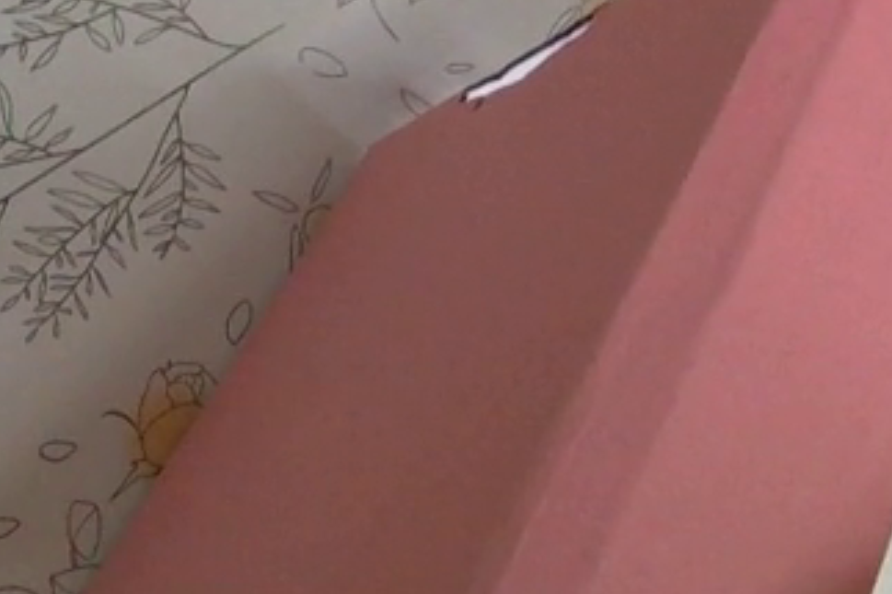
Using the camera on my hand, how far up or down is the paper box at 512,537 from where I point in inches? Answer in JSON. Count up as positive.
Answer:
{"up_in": 0.7}
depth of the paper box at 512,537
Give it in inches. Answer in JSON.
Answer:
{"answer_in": 2.9}
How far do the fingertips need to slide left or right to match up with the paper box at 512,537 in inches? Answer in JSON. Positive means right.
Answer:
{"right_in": 0.2}
